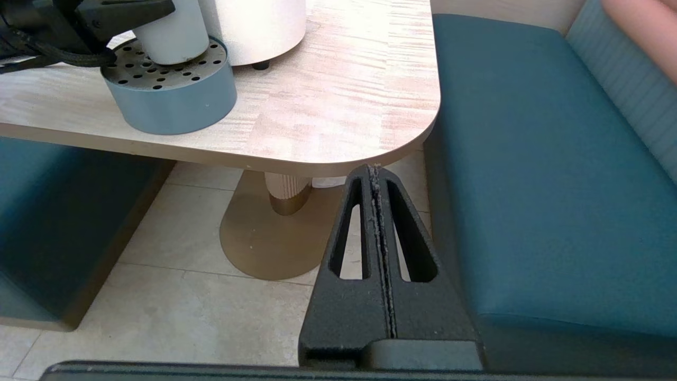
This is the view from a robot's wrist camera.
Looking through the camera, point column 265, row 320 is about 88.3 centimetres away.
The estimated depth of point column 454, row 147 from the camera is 81.7 centimetres.
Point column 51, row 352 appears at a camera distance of 83.4 centimetres.
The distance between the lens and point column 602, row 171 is 74.7 centimetres.
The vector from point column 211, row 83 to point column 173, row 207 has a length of 91.8 centimetres.
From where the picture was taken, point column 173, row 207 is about 111.7 centimetres away.
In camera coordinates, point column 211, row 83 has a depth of 32.1 centimetres.
